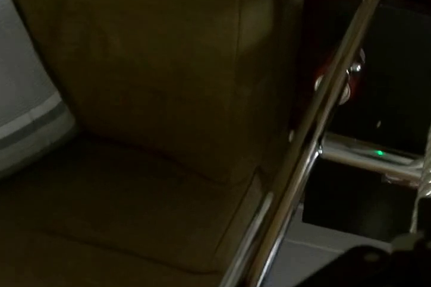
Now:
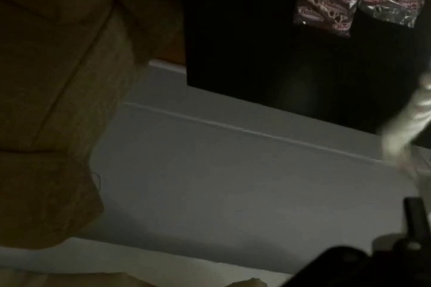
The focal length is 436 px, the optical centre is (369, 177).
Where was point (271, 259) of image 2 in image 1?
out of view
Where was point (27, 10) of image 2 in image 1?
[207, 178]
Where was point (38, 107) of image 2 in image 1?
[211, 242]
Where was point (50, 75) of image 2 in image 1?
[219, 220]
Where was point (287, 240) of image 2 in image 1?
out of view
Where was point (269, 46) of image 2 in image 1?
[362, 195]
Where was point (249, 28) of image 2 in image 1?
[350, 185]
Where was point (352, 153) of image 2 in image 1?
hidden
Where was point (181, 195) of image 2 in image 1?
out of view
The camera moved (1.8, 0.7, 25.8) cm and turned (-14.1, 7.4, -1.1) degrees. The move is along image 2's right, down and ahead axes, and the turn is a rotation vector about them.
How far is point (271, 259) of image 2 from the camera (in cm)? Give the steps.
In image 1: out of view, so can't triangulate
Depth by eye ≈ 104.2 cm
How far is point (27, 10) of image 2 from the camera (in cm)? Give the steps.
In image 1: (207, 178)
Lens distortion: small
With the camera's turn undone = (207, 178) rotated by (14.1, -7.4, 1.1) degrees = (134, 61)
Parallax in x = 134 − 27 = 107 px
Pixels from centre = 134 − 369 = -235 px
Depth = (focal length × move right − pixels from centre × move ahead) / parallax = (436 × 1.8 − (-235) × 25.8) / 107 = (784.8 − (-6063)) / 107 = 6847.8 / 107 = 64.0 cm
